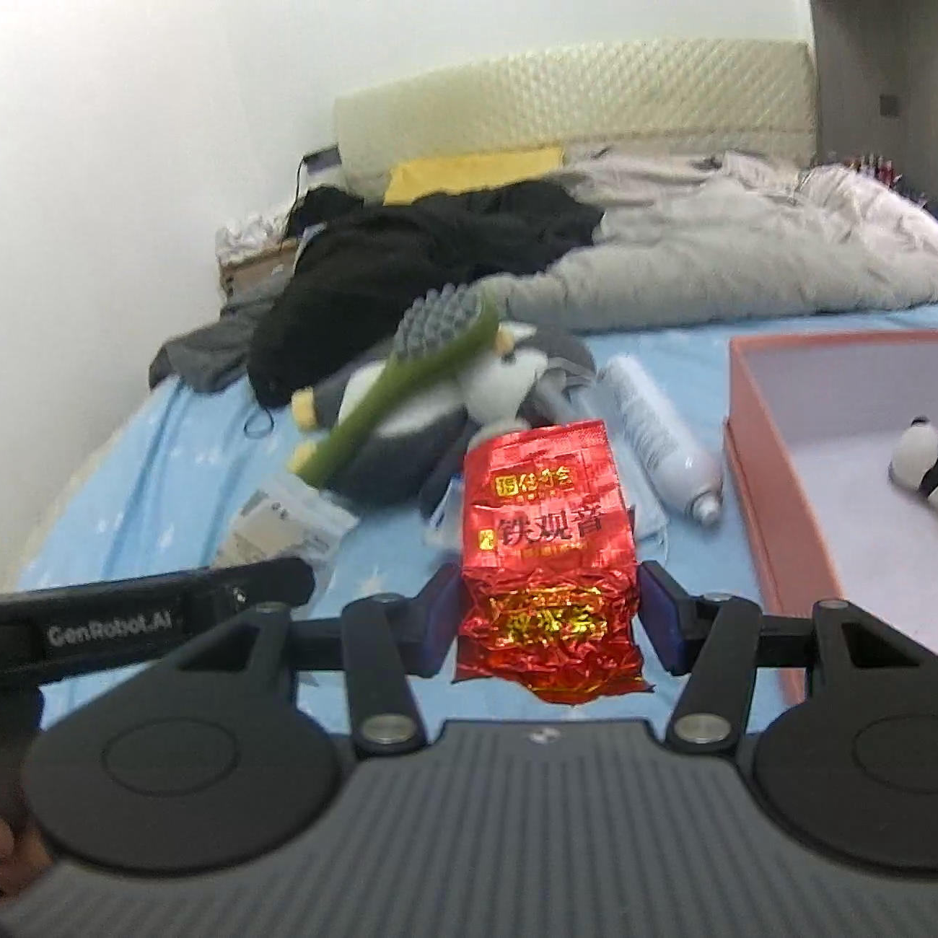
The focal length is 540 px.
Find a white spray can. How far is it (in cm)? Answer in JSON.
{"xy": [684, 473], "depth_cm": 42.7}
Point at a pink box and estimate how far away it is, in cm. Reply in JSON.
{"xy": [820, 408], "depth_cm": 47.1}
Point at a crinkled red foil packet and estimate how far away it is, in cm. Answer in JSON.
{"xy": [548, 545], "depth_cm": 14.6}
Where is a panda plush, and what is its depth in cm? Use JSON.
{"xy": [928, 464], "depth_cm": 37.9}
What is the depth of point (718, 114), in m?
1.60
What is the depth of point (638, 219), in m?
0.95
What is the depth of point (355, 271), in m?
0.68
